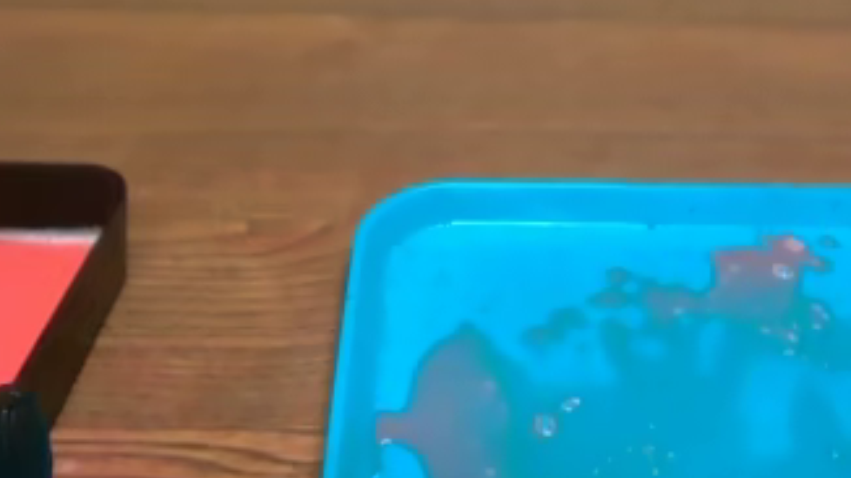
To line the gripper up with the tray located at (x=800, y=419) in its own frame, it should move 12.1cm right and 15.1cm down.
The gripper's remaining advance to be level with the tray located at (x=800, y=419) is 15.5cm.
